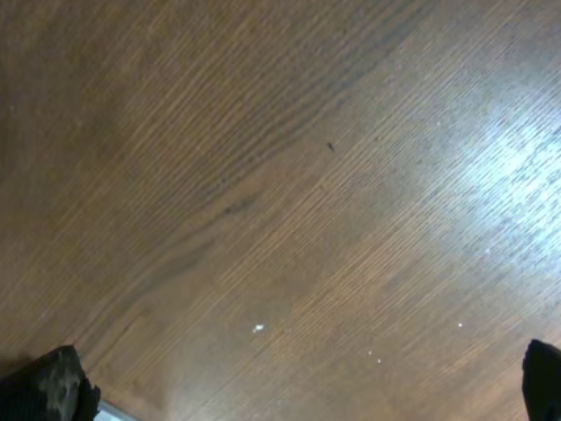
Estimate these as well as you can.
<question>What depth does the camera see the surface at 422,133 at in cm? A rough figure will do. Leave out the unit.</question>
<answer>24</answer>
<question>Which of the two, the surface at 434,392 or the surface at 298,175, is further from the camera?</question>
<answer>surface at 434,392</answer>
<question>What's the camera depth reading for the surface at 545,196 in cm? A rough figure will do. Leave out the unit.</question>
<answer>25</answer>
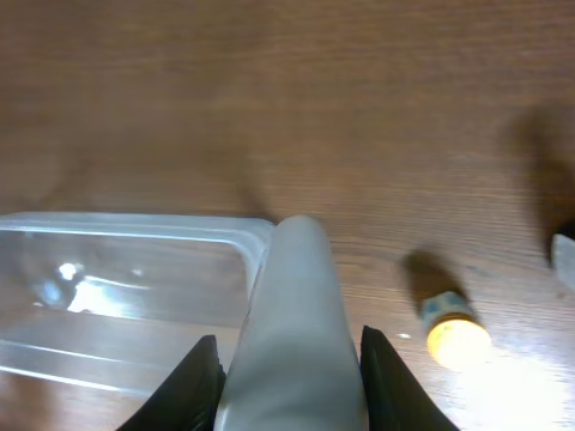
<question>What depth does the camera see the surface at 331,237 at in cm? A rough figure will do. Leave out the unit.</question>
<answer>34</answer>
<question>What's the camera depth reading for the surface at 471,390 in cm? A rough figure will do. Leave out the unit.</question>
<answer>34</answer>
